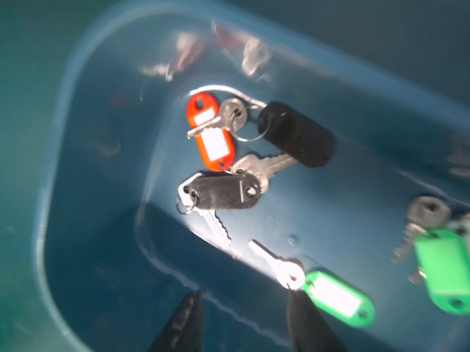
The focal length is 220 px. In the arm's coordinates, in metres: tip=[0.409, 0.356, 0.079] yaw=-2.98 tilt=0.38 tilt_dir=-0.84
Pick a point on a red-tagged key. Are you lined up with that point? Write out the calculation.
Red-tagged key: pixel (215, 144)
Where the gripper would land: (265, 253)
Error right in the picture ~ -0.032 m
Error up in the picture ~ 0.069 m
Picture right, in the arm's axes = (cos(yaw), sin(yaw)) = (cos(-2.98), sin(-2.98)) = (-0.987, -0.161)
Picture up, in the arm's axes = (-sin(yaw), cos(yaw)) = (0.161, -0.987)
Move = error right * picture right + error up * picture up = -0.032 * (-0.987, -0.161) + 0.069 * (0.161, -0.987) = (0.043, -0.063) m
Goal = tip + move = (0.409, 0.356) + (0.043, -0.063) = (0.452, 0.293) m
Distance to move = sqrt(0.043**2 + (-0.063)**2) = 0.076 m
Lined up (within 0.02 m)? 0.076 >= 0.02, so no
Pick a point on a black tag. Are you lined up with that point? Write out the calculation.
Black tag: pixel (295, 134)
Where the gripper would land: (265, 253)
Error right in the picture ~ 0.017 m
Error up in the picture ~ 0.074 m
Picture right, in the arm's axes = (cos(yaw), sin(yaw)) = (cos(-2.98), sin(-2.98)) = (-0.987, -0.161)
Picture up, in the arm's axes = (-sin(yaw), cos(yaw)) = (0.161, -0.987)
Move = error right * picture right + error up * picture up = 0.017 * (-0.987, -0.161) + 0.074 * (0.161, -0.987) = (-0.005, -0.076) m
Goal = tip + move = (0.409, 0.356) + (-0.005, -0.076) = (0.404, 0.280) m
Distance to move = sqrt((-0.005)**2 + (-0.076)**2) = 0.076 m
Lined up (within 0.02 m)? 0.076 >= 0.02, so no
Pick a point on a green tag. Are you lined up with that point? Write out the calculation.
Green tag: pixel (442, 253)
Where the gripper would land: (265, 253)
Error right in the picture ~ 0.099 m
Error up in the picture ~ 0.012 m
Picture right, in the arm's axes = (cos(yaw), sin(yaw)) = (cos(-2.98), sin(-2.98)) = (-0.987, -0.161)
Picture up, in the arm's axes = (-sin(yaw), cos(yaw)) = (0.161, -0.987)
Move = error right * picture right + error up * picture up = 0.099 * (-0.987, -0.161) + 0.012 * (0.161, -0.987) = (-0.096, -0.028) m
Goal = tip + move = (0.409, 0.356) + (-0.096, -0.028) = (0.313, 0.328) m
Distance to move = sqrt((-0.096)**2 + (-0.028)**2) = 0.100 m
Lined up (within 0.02 m)? 0.100 >= 0.02, so no
